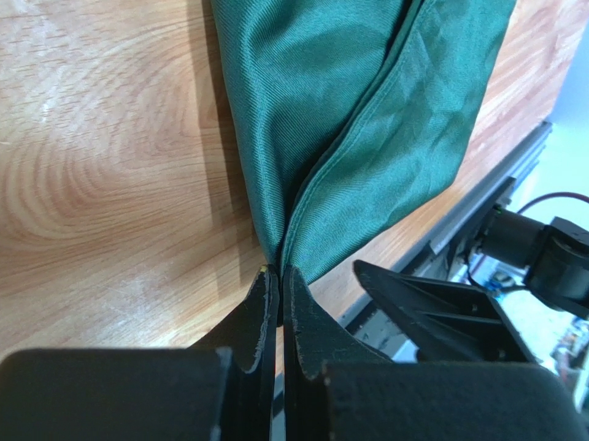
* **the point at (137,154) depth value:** 110 millimeters
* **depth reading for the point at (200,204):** 136 millimeters
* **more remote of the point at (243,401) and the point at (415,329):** The point at (415,329)
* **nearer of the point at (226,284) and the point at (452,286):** The point at (226,284)
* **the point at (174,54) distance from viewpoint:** 107 millimeters
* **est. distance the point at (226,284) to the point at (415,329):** 91 millimeters
